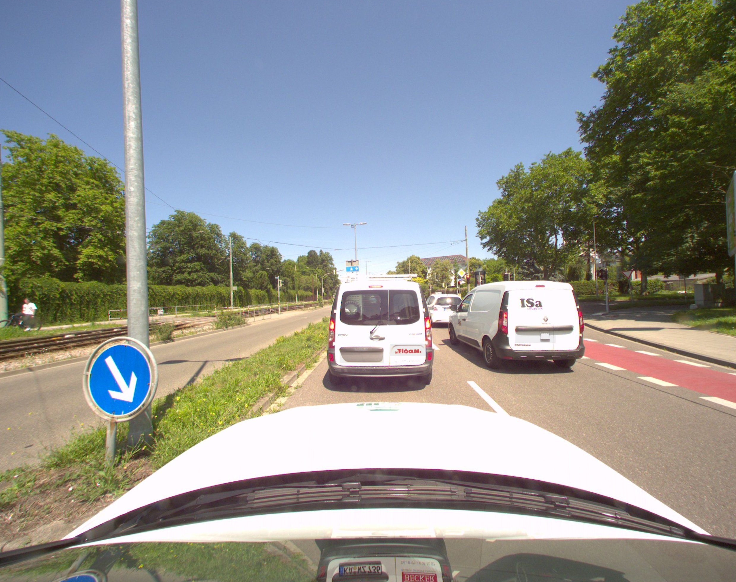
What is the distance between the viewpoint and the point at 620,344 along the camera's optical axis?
8.12 m

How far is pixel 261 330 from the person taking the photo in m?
14.1

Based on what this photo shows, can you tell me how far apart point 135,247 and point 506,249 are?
46308 millimetres

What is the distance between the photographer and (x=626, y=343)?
822 centimetres

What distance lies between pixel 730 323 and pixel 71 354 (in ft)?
70.5

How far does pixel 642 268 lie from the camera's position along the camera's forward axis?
788 inches

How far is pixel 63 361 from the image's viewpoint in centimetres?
763

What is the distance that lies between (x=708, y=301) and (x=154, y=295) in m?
42.6

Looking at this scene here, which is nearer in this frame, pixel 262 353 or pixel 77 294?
pixel 262 353

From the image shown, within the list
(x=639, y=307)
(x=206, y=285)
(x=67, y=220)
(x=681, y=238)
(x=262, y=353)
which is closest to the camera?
(x=262, y=353)

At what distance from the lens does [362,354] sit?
173 inches

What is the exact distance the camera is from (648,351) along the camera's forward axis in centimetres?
700

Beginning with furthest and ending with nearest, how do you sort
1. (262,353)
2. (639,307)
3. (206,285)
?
(206,285) → (639,307) → (262,353)

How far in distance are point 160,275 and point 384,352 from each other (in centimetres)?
5055

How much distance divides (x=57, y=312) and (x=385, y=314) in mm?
26375

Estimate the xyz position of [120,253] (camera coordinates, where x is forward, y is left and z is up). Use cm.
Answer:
(2460, 2070, 311)

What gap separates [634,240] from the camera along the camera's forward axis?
36.8 m

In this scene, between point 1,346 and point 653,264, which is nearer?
point 1,346

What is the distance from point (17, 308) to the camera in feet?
58.3

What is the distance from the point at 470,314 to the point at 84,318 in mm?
27871

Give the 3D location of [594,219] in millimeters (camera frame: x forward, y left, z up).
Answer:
(37533, -30194, 9306)

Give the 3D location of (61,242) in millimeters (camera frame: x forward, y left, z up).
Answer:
(24718, 25565, 4001)

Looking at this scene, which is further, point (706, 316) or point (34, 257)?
point (34, 257)
